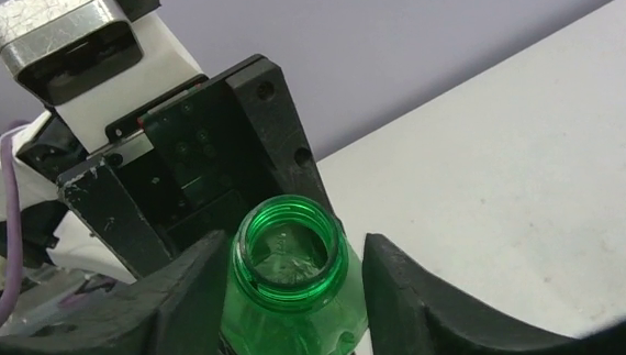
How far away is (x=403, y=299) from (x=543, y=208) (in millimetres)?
588

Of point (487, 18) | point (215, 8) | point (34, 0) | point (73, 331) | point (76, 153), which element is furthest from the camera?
point (487, 18)

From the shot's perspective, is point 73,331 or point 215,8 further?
point 215,8

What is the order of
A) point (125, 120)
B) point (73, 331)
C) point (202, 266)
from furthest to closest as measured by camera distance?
point (125, 120) → point (202, 266) → point (73, 331)

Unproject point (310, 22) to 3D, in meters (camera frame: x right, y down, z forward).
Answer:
(-0.004, -0.215, 0.664)

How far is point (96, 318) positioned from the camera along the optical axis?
78 millimetres

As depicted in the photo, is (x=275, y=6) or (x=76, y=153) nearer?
(x=76, y=153)

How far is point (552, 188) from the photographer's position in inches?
24.55

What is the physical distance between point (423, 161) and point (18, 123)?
56.5 centimetres

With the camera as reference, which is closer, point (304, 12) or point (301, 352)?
point (301, 352)

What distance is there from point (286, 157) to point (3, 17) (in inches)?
4.38

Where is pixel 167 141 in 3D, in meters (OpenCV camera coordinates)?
(-0.059, -0.015, 0.191)

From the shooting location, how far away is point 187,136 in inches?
7.60

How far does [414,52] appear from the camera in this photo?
754mm

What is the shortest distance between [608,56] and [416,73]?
288mm

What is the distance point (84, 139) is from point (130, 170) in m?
0.026

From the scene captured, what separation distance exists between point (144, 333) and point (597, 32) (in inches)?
34.91

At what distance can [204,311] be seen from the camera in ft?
0.371

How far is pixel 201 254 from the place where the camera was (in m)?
0.118

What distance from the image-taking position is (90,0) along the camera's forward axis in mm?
157

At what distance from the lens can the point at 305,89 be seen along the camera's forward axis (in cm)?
73.1

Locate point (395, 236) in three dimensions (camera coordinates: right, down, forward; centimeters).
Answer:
(11.5, 8.2, 66.4)

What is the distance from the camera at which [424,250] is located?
2.080ft
